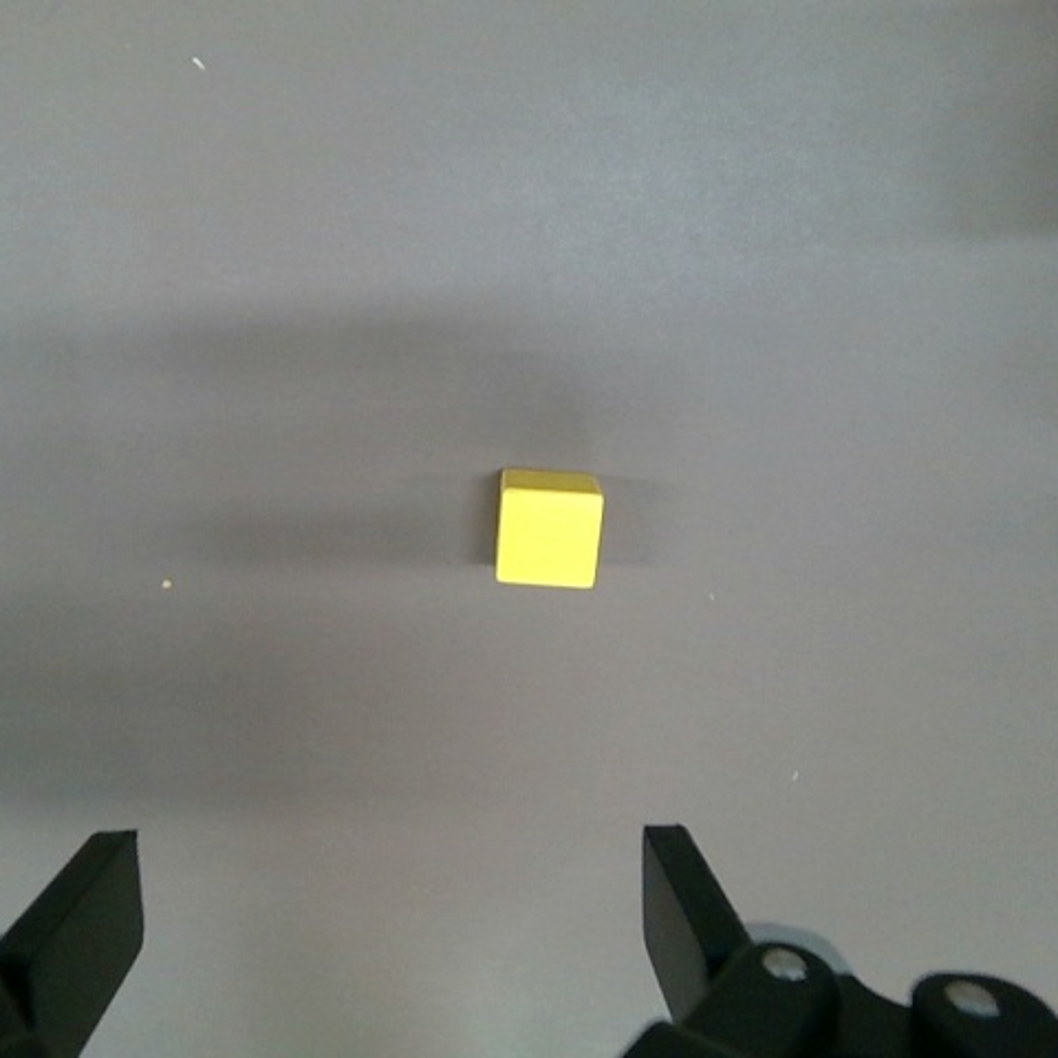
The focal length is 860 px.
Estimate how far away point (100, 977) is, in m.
0.133
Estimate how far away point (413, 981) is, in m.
0.577
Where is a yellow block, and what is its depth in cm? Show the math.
Location: (547, 527)
Opposite edges: (498, 525), (601, 532)
Apparent size = √((601 - 498)² + (532 - 525)²) = 103 px
True size ≈ 5.2 cm
Depth = focal length · true size / apparent size = 860 · 5.2 / 103 = 43.4 cm
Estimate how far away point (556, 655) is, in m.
0.498
